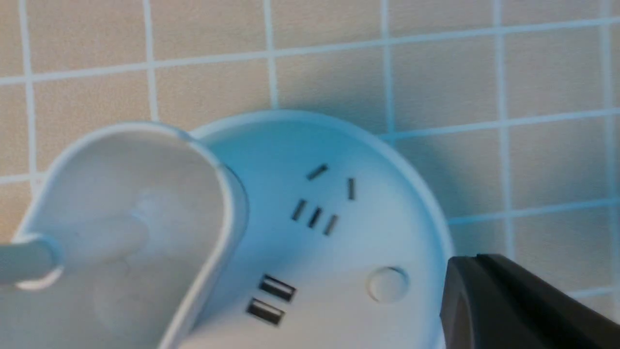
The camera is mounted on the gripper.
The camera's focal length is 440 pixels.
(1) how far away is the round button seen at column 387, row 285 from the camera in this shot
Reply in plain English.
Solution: Looks like 6 inches.
